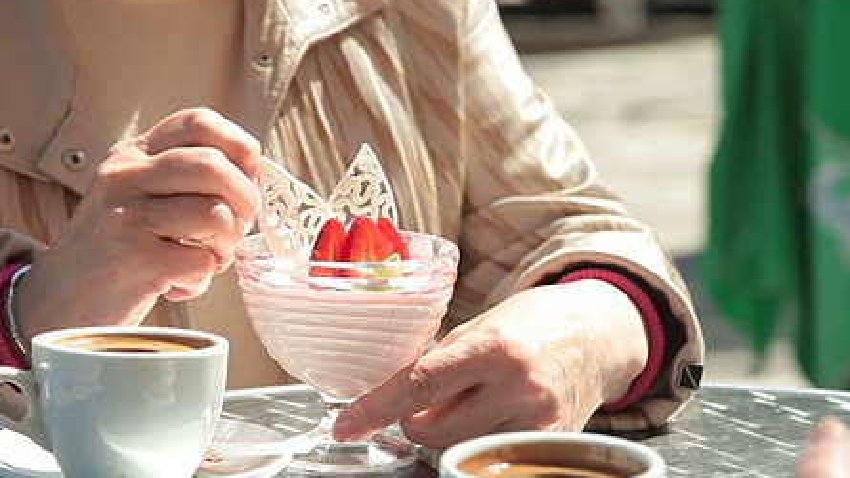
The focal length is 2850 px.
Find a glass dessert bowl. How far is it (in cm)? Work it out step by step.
Position in the image: (348, 333)
Edges: (346, 262), (350, 475)
Span in the image = √((350 − 346)² + (475 − 262)²) = 213 px
Actual span ≈ 10.9 cm
Depth = focal length × actual span / span in the image = 2850 × 10.9 / 213 = 145.8 cm
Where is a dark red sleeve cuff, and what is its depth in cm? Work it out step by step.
Position in the image: (646, 325)
Edges: (612, 270), (650, 387)
Span in the image = √((650 − 612)² + (387 − 270)²) = 123 px
Actual span ≈ 7.0 cm
Depth = focal length × actual span / span in the image = 2850 × 7.0 / 123 = 162.2 cm
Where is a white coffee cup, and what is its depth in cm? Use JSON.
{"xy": [117, 400], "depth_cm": 134.1}
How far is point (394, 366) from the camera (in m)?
1.485
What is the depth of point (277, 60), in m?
1.725
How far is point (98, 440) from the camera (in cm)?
134.7
